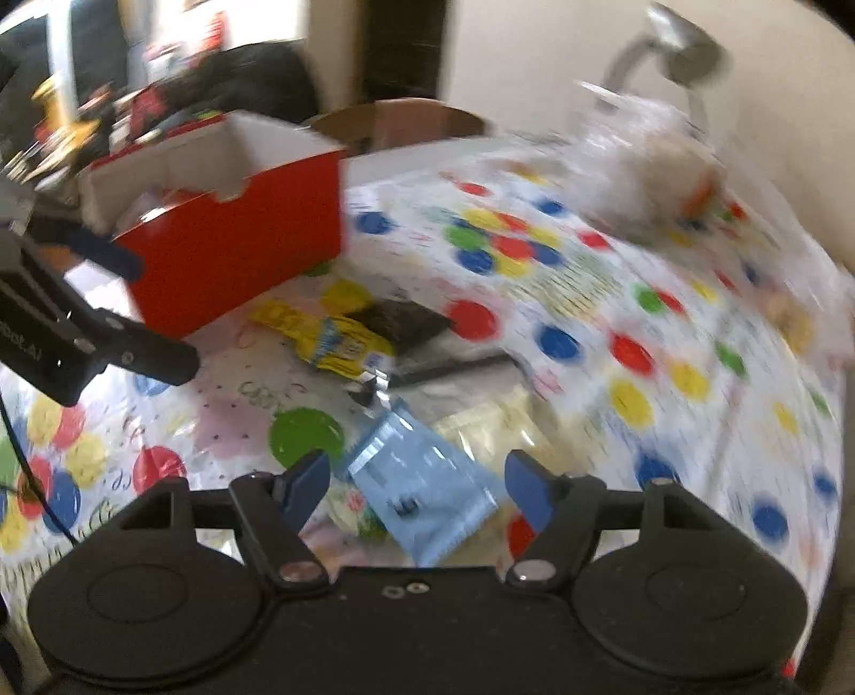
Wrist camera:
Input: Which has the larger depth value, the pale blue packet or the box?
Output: the box
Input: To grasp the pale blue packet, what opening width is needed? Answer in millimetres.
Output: 53 mm
